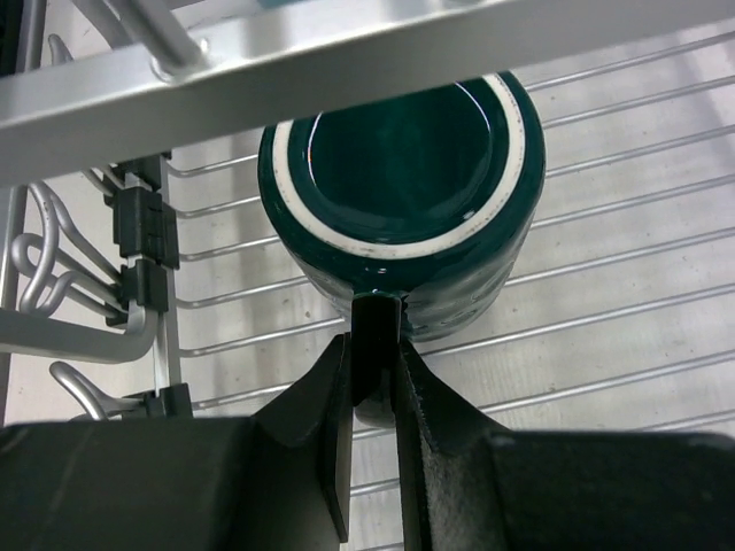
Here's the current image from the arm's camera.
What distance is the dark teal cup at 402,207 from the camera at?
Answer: 13 cm
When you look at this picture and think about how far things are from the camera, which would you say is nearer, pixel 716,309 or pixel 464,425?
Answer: pixel 464,425
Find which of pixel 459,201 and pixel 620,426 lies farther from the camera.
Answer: pixel 459,201
